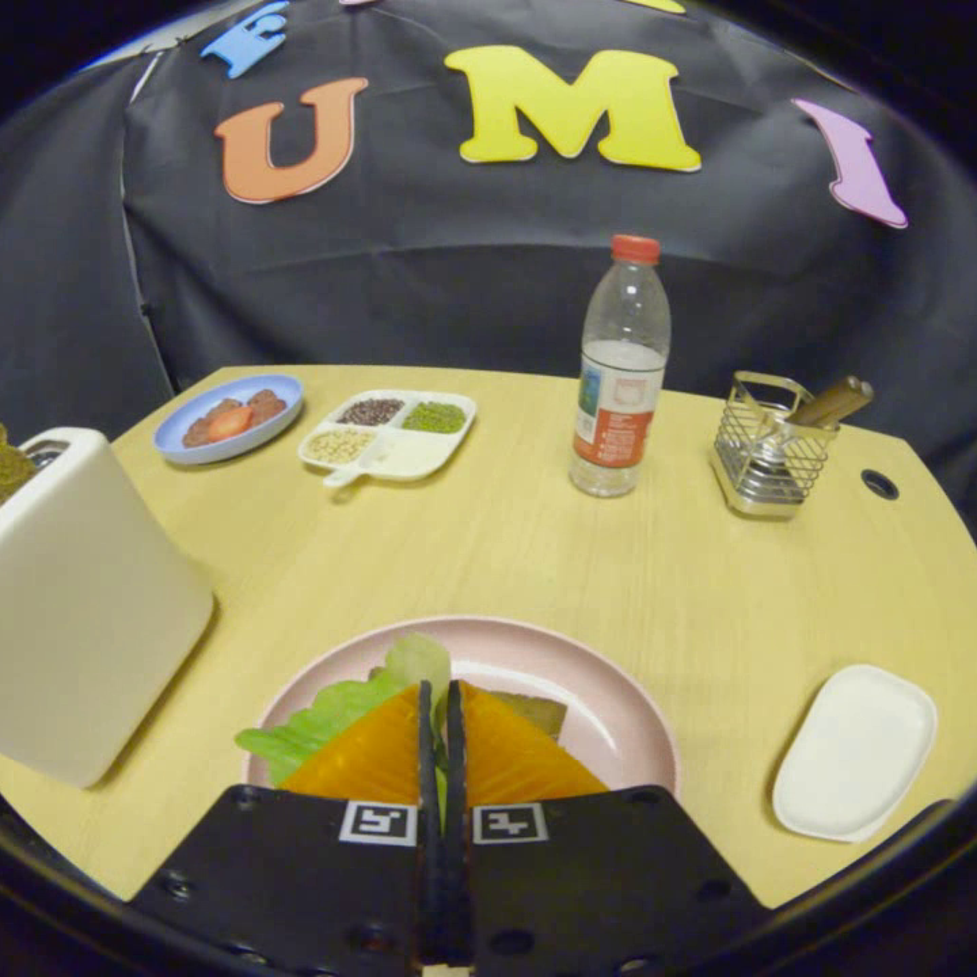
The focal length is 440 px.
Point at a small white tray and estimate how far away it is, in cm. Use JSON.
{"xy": [402, 456], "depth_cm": 40.4}
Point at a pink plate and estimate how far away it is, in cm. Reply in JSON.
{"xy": [517, 656], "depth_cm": 22.5}
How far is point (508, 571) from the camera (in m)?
0.300
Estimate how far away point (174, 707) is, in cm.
20.8
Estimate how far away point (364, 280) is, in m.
0.631
